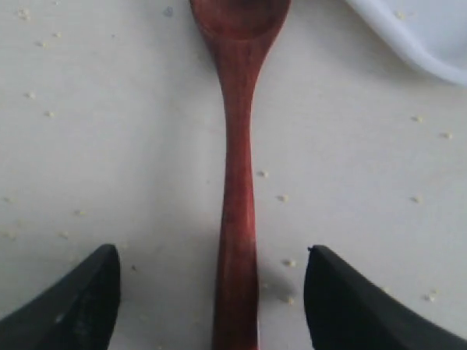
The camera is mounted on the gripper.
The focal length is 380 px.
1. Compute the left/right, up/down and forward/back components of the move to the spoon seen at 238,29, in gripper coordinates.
right 1.0 centimetres / up 7.1 centimetres / forward 5.4 centimetres
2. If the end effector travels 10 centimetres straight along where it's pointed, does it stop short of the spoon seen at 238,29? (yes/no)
no
